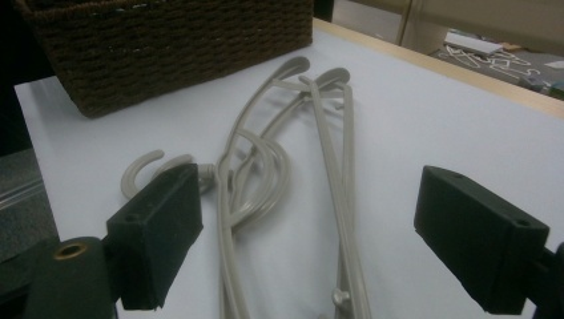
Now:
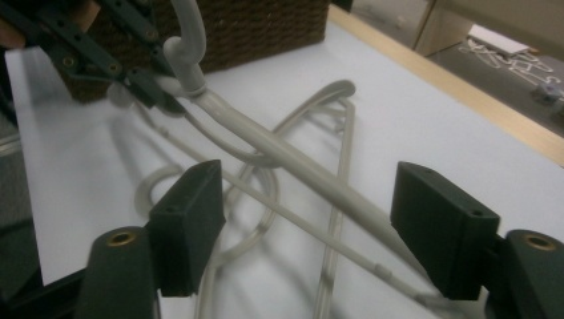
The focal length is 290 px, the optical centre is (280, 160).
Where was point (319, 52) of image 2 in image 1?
[310, 53]
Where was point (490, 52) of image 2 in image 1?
[468, 54]
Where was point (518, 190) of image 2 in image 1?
[522, 143]
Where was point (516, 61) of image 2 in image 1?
[495, 60]
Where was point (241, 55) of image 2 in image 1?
[237, 61]
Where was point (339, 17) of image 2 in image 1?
[323, 25]
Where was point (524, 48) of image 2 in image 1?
[499, 47]
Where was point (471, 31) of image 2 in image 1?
[446, 38]
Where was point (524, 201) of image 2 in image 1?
[531, 151]
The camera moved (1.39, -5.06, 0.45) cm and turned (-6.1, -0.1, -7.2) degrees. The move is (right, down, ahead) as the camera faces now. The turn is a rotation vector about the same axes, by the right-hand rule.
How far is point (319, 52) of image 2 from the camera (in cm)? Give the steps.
Match in image 1: (310, 53)
Lens distortion: small
With the camera's turn undone = (310, 53) rotated by (6.1, 0.1, 7.2) degrees = (328, 21)
Disparity in y = 21 - 52 = -31 px
Pixels from centre = 21 - 160 = -139 px
Depth = (focal length * move down - pixels from centre * move ahead) / disparity = (290 * (-5.06) - (-139) * 0.45) / (-31) = (-1467.4 - (-62.55)) / (-31) = -1404.85 / (-31) = 45.3 cm
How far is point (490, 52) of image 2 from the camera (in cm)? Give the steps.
Match in image 1: (468, 54)
Lens distortion: small
With the camera's turn undone = (468, 54) rotated by (6.1, 0.1, 7.2) degrees = (491, 43)
Disparity in y = 43 - 52 = -9 px, too small to triangulate
Estimated depth ≈ 190.2 cm
